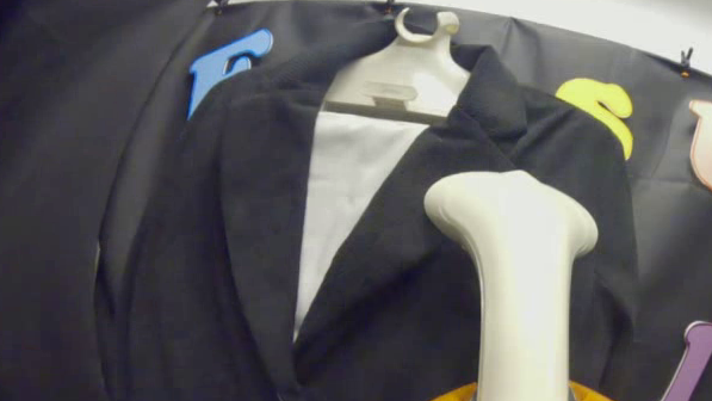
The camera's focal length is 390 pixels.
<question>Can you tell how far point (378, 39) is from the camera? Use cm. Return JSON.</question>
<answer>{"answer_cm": 35.4}</answer>
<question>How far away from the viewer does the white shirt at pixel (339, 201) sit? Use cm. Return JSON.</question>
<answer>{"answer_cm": 27.4}</answer>
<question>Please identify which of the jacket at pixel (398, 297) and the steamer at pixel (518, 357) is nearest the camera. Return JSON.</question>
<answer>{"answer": "steamer"}</answer>
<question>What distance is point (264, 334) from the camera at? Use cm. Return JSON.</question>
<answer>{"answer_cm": 22.8}</answer>
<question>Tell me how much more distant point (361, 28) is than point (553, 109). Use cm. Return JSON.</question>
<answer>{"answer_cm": 6.1}</answer>
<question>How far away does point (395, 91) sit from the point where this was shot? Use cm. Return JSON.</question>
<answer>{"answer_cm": 31.6}</answer>
